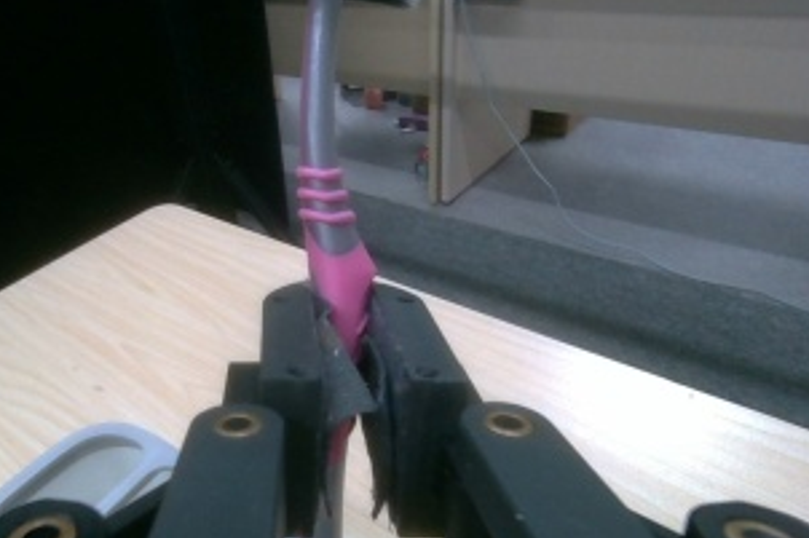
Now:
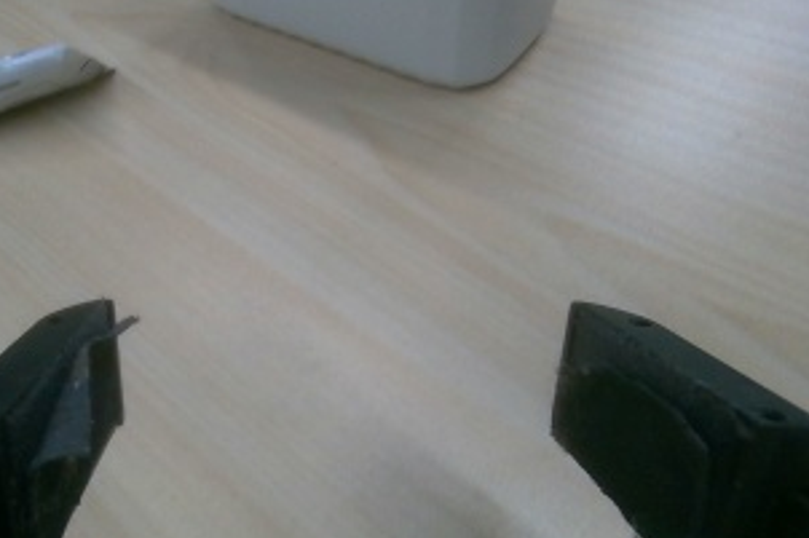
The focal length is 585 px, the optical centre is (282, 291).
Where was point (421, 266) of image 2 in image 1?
out of view
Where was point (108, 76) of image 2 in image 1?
out of view
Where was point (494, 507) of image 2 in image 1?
out of view
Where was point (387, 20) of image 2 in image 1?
out of view
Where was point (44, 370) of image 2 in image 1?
on the gripper
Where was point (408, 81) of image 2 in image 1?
out of view
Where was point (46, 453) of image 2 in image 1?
on the gripper
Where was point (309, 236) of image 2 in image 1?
out of view
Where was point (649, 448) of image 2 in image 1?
on the gripper
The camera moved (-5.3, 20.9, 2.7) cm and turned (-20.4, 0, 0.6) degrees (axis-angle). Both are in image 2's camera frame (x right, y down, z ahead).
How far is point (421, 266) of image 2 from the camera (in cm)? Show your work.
Match in image 1: out of view, so can't triangulate
Depth by eye ≈ 18.1 cm
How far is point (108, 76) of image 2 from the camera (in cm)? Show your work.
Match in image 1: out of view, so can't triangulate
Depth by eye ≈ 25.3 cm
